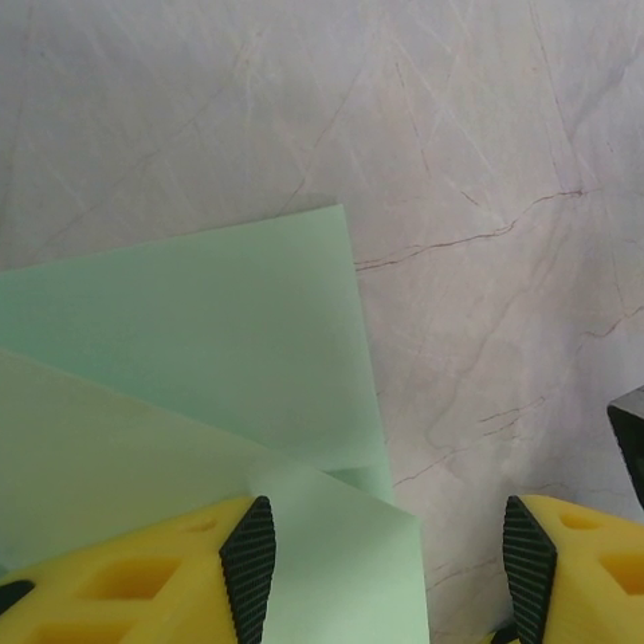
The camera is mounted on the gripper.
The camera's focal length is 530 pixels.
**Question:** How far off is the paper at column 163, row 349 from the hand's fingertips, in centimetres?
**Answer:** 4.8 cm.

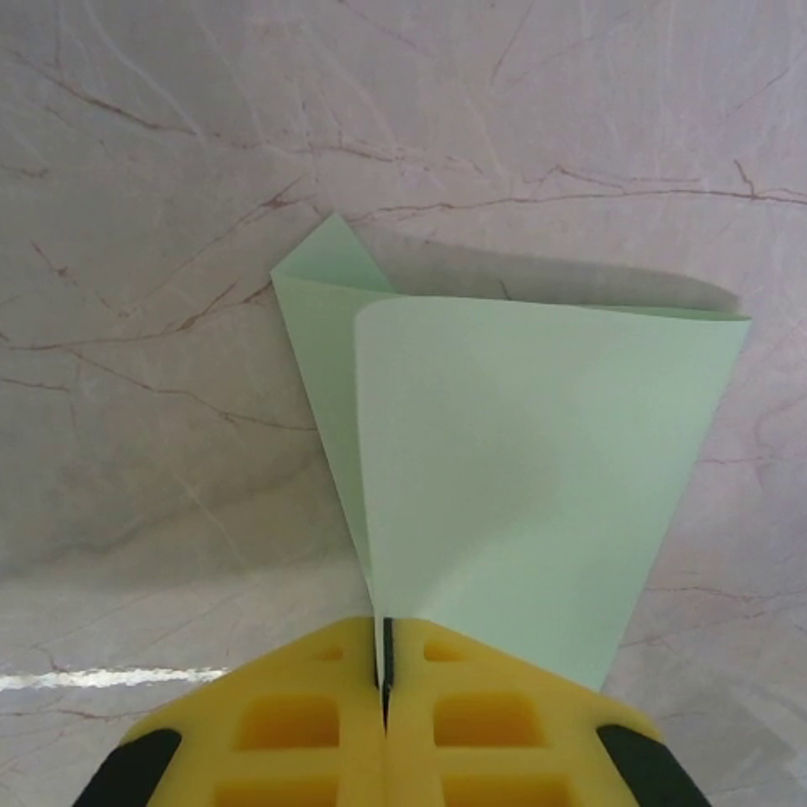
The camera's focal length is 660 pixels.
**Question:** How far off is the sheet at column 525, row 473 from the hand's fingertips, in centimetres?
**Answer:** 3.9 cm.

